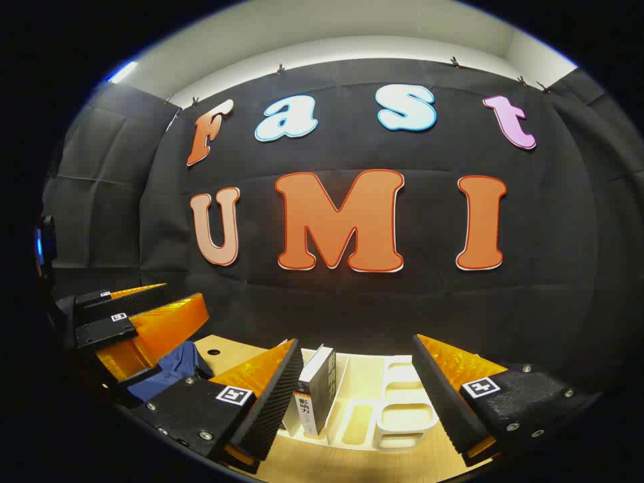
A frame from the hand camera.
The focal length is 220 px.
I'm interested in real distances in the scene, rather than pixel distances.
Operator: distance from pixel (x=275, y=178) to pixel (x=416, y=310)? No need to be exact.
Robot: Looks like 61 centimeters.
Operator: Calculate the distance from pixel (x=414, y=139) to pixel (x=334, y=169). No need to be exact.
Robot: Somewhere around 25 centimeters.
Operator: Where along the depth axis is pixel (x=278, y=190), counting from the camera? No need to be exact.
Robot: Its depth is about 61 centimeters.
